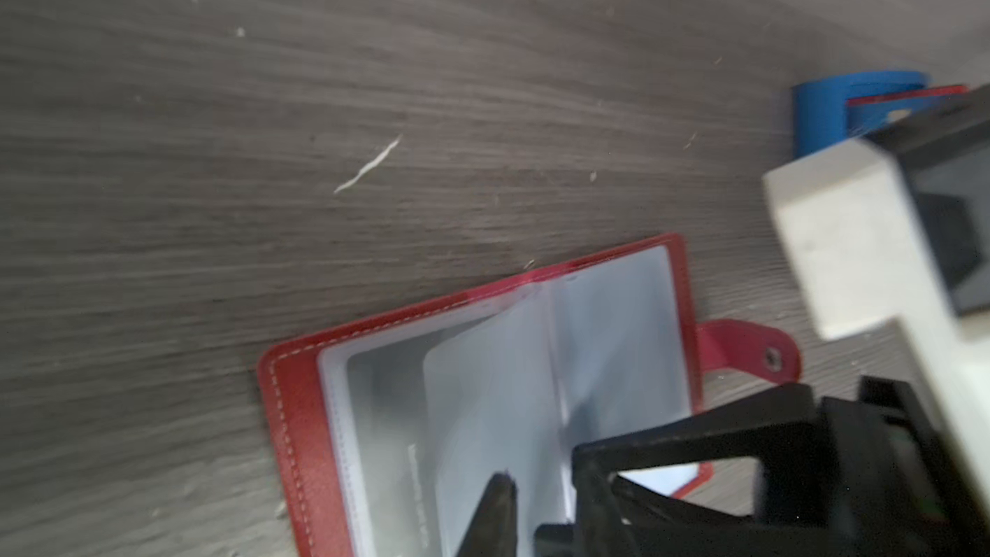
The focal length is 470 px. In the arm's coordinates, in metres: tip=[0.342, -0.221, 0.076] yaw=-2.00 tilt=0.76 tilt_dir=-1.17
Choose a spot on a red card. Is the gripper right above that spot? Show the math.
Red card: at (900, 95)
Spot straight below the gripper: (432, 433)
Gap right in the picture ≈ 0.221 m
Gap up in the picture ≈ 0.127 m
Picture right, in the arm's axes = (cos(yaw), sin(yaw)) = (cos(-2.00), sin(-2.00)) = (-0.416, -0.909)
Picture up, in the arm's axes = (-sin(yaw), cos(yaw)) = (0.909, -0.416)
Move = gap right · picture right + gap up · picture up = 0.221 · (-0.416, -0.909) + 0.127 · (0.909, -0.416) = (0.024, -0.254) m
Goal = tip + move = (0.342, -0.221) + (0.024, -0.254) = (0.366, -0.475) m
Length of the move = √(0.024² + (-0.254)²) = 0.255 m
Lined up (within 0.02 m)? 0.255 ≥ 0.02, so no
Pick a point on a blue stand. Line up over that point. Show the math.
Blue stand: at (820, 115)
Spot straight below the gripper: (432, 433)
Gap right in the picture ≈ 0.199 m
Gap up in the picture ≈ 0.121 m
Picture right, in the arm's axes = (cos(yaw), sin(yaw)) = (cos(-2.00), sin(-2.00)) = (-0.416, -0.909)
Picture up, in the arm's axes = (-sin(yaw), cos(yaw)) = (0.909, -0.416)
Move = gap right · picture right + gap up · picture up = 0.199 · (-0.416, -0.909) + 0.121 · (0.909, -0.416) = (0.027, -0.231) m
Goal = tip + move = (0.342, -0.221) + (0.027, -0.231) = (0.369, -0.452) m
Length of the move = √(0.027² + (-0.231)²) = 0.233 m
Already lined up (within 0.02 m)? 0.233 ≥ 0.02, so no
